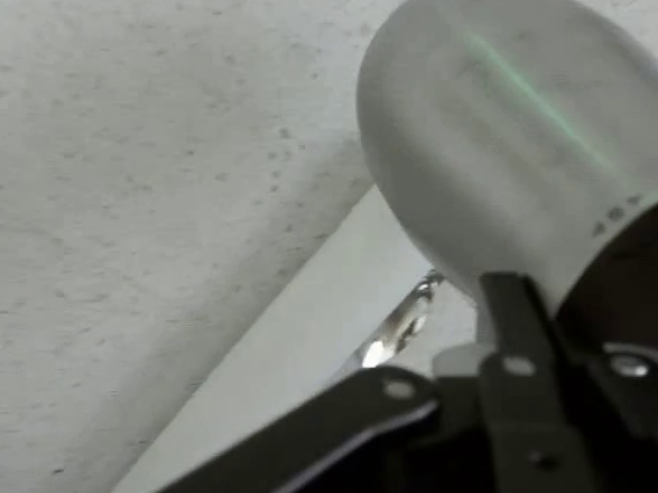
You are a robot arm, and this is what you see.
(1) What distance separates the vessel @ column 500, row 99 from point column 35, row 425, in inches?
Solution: Roughly 13.0 in.
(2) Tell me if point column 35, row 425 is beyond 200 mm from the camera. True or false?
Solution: true
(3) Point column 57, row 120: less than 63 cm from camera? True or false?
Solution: true
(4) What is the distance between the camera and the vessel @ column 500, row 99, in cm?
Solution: It's 18.6 cm away.
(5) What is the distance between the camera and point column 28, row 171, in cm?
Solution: It's about 35.5 cm away.
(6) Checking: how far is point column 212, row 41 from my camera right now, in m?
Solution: The camera is 0.336 m from point column 212, row 41.
